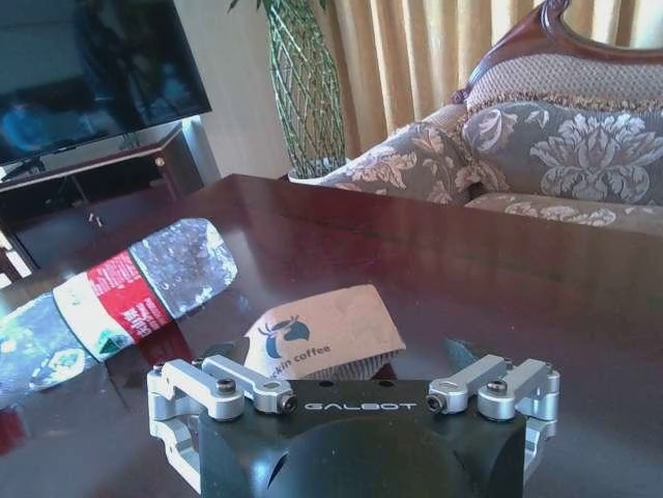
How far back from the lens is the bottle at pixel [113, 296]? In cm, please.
28 cm.
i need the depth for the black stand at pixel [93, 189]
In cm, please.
208 cm.
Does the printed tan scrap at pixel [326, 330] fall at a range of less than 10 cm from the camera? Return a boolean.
False
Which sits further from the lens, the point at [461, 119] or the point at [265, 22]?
The point at [265, 22].
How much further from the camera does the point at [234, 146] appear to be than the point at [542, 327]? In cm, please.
236 cm.
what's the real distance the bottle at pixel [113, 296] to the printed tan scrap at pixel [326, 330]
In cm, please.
16 cm.
